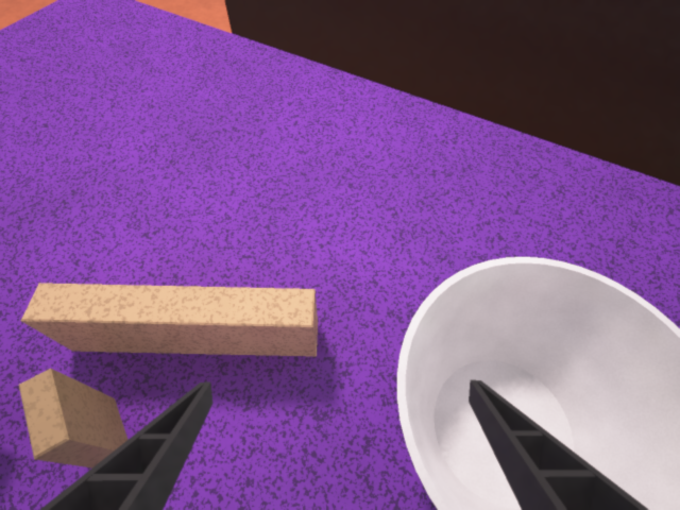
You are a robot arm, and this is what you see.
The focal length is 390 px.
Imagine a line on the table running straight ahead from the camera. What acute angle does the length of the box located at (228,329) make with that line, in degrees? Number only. 90
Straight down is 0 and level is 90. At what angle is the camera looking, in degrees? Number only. 32
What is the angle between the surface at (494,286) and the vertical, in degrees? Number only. 17
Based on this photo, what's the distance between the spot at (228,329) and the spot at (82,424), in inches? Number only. 2.8
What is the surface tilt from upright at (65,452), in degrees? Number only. 0
